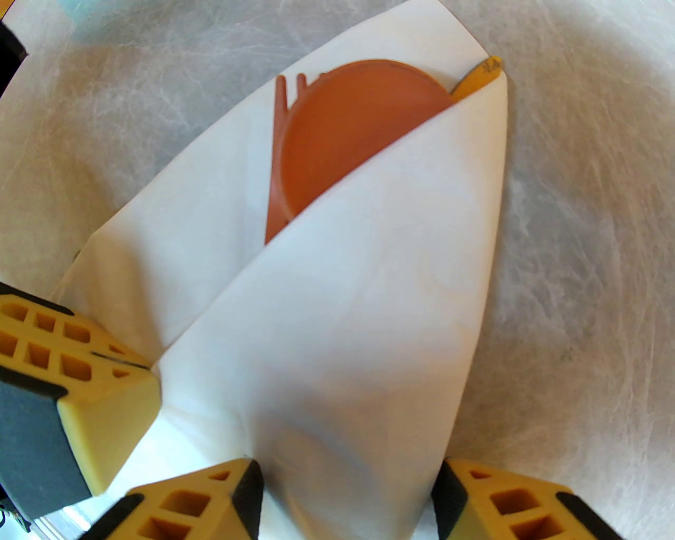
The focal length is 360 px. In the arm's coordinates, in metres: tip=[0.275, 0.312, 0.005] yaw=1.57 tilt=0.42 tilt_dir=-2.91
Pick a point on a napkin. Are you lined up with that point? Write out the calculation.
Napkin: at (315, 353)
Where the gripper would land: (350, 467)
Error right in the picture ≈ -0.007 m
Error up in the picture ≈ 0.036 m
Picture right, in the arm's axes = (cos(yaw), sin(yaw)) = (cos(1.57), sin(1.57)) = (0.001, 1.000)
Picture up, in the arm's axes = (-sin(yaw), cos(yaw)) = (-1.000, 0.001)
Move = error right × picture right + error up × picture up = -0.007 × (0.001, 1.000) + 0.036 × (-1.000, 0.001) = (-0.036, -0.007) m
New position = tip + move = (0.275, 0.312) + (-0.036, -0.007) = (0.239, 0.305) m
Distance to move = √((-0.036)² + (-0.007)²) = 0.037 m
Lined up (within 0.02 m)? 0.037 ≥ 0.02, so no
